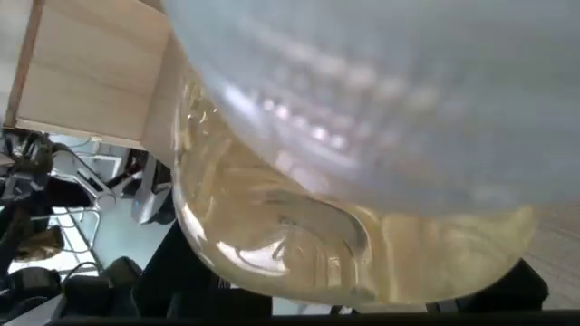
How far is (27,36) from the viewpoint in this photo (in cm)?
57.1

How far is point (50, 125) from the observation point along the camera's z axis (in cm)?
64.4

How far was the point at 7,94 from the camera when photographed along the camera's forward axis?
580 mm
